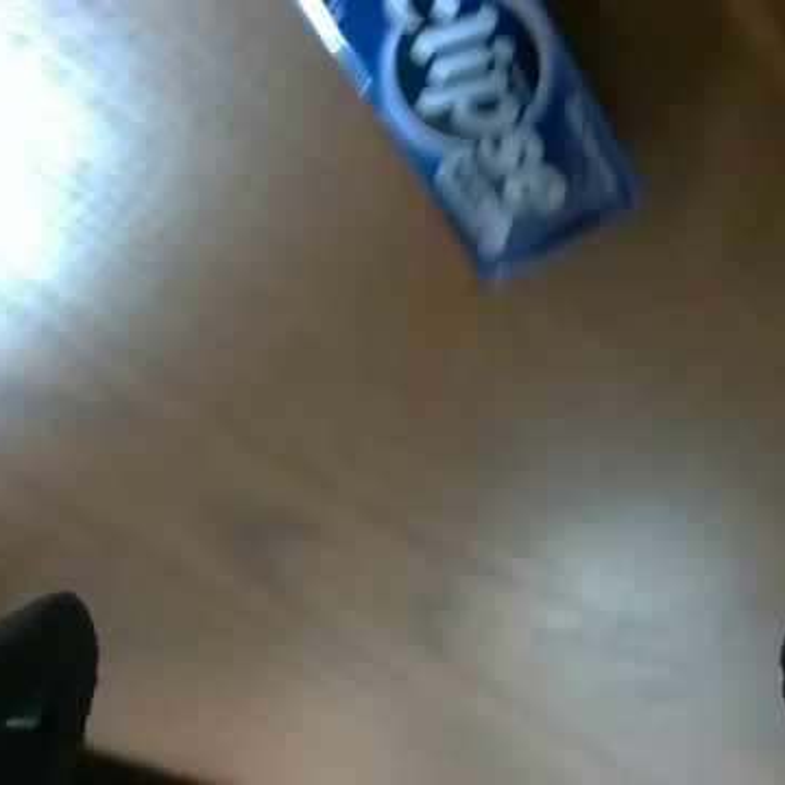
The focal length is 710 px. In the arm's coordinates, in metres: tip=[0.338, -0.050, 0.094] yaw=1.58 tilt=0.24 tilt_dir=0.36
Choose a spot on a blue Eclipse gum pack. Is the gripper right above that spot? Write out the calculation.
Blue Eclipse gum pack: pixel (459, 64)
Going straight down, the gripper lands at: (403, 273)
Gap right in the picture: about 0.011 m
Gap up in the picture: about 0.055 m
Picture right, in the arm's axes = (cos(yaw), sin(yaw)) = (cos(1.58), sin(1.58)) = (-0.009, 1.000)
Picture up, in the arm's axes = (-sin(yaw), cos(yaw)) = (-1.000, -0.009)
Move = gap right * picture right + gap up * picture up = 0.011 * (-0.009, 1.000) + 0.055 * (-1.000, -0.009) = (-0.055, 0.011) m
New position = tip + move = (0.338, -0.050) + (-0.055, 0.011) = (0.283, -0.039) m
Length of the move = sqrt((-0.055)^2 + 0.011^2) = 0.056 m
Lined up (within 0.02 m)? 0.056 >= 0.02, so no
